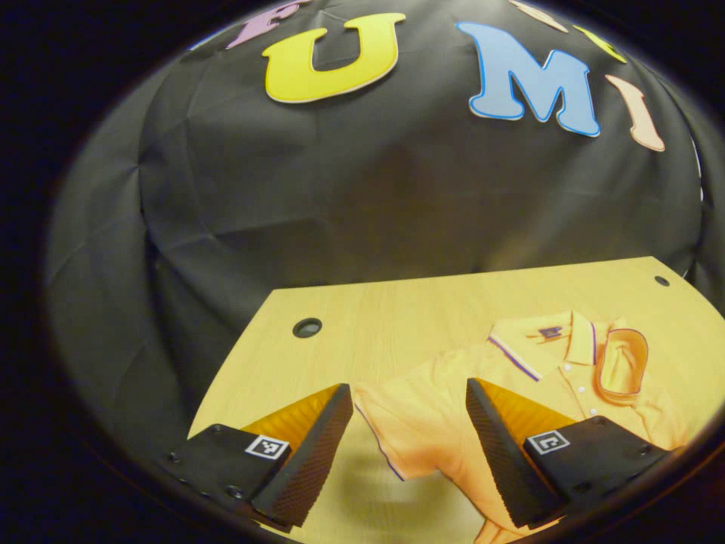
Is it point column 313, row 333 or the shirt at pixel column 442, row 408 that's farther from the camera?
point column 313, row 333
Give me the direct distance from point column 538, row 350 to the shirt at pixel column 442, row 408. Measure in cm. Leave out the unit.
16.7
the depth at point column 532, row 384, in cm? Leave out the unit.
21.5
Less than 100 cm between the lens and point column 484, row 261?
Yes
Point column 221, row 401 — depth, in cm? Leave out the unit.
26.8
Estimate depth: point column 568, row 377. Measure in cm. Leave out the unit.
19.2
